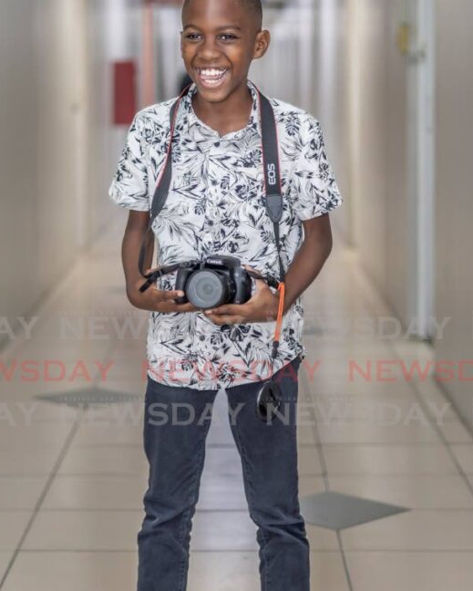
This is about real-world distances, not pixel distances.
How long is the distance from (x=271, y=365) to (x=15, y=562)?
1275mm

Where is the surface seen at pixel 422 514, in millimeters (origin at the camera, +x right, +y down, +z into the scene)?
(504, 595, 3567)

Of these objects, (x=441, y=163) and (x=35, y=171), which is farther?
(x=35, y=171)

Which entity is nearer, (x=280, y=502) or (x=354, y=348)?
(x=280, y=502)

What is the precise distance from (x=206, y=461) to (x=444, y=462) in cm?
75

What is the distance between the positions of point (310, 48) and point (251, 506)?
38.1ft

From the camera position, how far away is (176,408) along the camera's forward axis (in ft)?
7.24

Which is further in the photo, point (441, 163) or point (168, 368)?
point (441, 163)

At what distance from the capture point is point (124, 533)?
3407 mm

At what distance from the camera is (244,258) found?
217 centimetres

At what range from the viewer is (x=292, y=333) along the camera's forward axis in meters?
2.22

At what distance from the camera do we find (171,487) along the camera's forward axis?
2.23 m

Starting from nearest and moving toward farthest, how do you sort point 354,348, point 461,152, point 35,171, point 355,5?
point 461,152 → point 354,348 → point 35,171 → point 355,5

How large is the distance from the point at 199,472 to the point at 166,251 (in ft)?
1.29

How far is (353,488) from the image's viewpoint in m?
3.81

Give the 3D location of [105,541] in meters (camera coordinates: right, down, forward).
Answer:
(-0.34, 0.63, 3.35)

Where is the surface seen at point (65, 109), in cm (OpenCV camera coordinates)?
(-119, -128, 900)

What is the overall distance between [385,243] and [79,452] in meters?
3.58

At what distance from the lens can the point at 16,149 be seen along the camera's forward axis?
6684 millimetres

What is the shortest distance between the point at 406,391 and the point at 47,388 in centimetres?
142

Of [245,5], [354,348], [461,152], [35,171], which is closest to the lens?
[245,5]

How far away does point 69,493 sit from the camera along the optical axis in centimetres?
377

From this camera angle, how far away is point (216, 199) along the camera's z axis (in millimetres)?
2144
